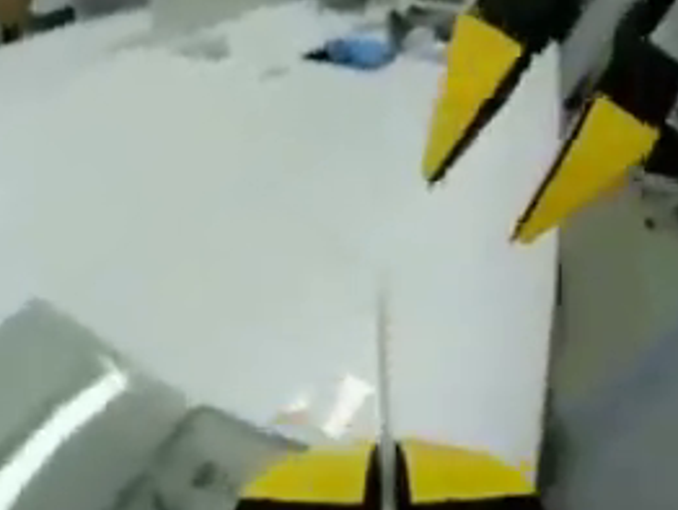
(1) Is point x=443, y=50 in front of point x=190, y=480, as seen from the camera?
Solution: no
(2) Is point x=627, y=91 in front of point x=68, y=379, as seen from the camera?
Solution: yes
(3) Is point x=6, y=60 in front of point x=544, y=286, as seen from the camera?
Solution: no
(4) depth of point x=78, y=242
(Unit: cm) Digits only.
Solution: 47.6
